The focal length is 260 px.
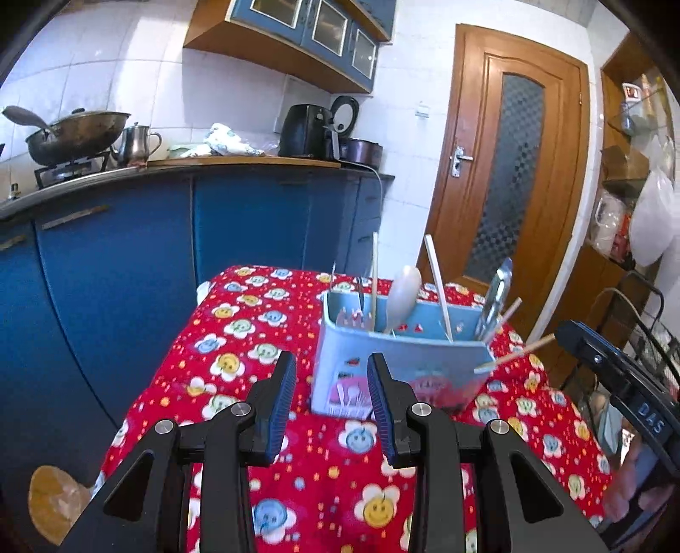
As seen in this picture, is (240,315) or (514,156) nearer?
(240,315)

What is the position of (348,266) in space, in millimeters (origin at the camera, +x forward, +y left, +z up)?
(1419, -78, 131)

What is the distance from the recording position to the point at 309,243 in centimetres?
101.5

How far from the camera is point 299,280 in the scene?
0.489 m

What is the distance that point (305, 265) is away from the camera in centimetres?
105.0

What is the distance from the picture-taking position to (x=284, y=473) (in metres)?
0.176

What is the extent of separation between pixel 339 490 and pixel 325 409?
0.086 m

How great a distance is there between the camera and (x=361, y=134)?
1.443 meters

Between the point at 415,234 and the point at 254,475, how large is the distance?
154.3 cm

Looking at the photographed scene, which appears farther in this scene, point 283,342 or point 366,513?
point 283,342

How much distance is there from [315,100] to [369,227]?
34.83 inches

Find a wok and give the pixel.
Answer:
(72, 132)

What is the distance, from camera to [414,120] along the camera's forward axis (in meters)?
1.254

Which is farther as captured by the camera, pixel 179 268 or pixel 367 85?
pixel 367 85

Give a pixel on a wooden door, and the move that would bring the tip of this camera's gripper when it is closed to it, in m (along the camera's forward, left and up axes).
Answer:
[510, 170], offset (0.945, -0.956, 0.686)

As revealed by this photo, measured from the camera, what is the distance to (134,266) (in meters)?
0.443

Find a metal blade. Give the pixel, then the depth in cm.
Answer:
(495, 298), 25.0 cm

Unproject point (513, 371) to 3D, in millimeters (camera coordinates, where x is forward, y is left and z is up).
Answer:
(322, -277, -124)

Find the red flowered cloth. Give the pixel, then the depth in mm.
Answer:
[255, 340], 323 mm

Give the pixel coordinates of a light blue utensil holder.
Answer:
(404, 370)

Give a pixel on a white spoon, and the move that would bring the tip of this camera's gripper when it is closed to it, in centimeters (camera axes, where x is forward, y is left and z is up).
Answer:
(404, 294), offset (9.4, -6.1, 3.2)

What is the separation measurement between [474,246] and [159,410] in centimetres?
154.6

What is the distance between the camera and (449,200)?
1.314m
